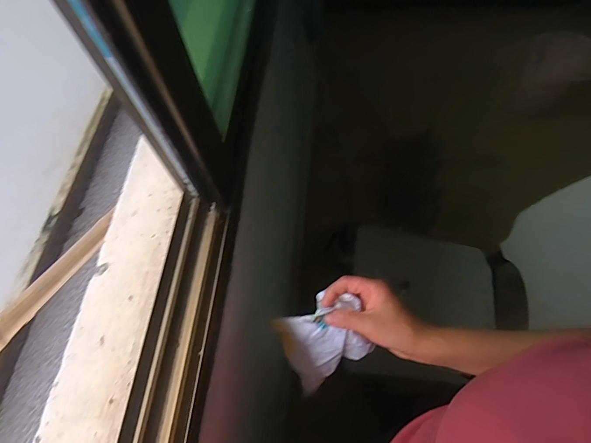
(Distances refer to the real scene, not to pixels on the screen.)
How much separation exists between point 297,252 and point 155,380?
3.281ft

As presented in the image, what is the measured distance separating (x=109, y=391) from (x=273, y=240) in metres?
0.979

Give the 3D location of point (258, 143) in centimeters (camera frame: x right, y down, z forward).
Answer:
(-11.8, -25.3, 111.7)

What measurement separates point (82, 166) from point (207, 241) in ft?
4.646

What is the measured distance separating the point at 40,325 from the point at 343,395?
1.126 metres

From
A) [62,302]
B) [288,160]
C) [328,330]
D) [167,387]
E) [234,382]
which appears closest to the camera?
[167,387]

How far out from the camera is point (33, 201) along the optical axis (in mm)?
1342

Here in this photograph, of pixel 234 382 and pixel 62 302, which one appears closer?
pixel 234 382

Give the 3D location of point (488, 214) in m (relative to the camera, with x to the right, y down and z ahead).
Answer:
(0.923, -0.034, 1.654)

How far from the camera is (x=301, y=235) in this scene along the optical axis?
4.331 ft

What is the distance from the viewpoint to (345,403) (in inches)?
41.67

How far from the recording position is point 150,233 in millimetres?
429

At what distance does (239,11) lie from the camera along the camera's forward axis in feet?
1.598

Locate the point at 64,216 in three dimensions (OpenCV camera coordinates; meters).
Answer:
(-0.950, -0.019, 1.425)

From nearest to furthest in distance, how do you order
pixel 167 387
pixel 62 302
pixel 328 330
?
pixel 167 387 → pixel 328 330 → pixel 62 302

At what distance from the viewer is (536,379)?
0.720 feet

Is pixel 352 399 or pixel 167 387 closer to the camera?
pixel 167 387

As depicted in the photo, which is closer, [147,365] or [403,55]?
[147,365]

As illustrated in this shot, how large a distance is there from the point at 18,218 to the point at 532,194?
2285 mm

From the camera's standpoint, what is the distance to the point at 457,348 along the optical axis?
0.373 meters

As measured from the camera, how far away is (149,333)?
0.371 metres

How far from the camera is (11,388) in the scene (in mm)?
1205

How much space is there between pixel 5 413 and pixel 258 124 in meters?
1.289
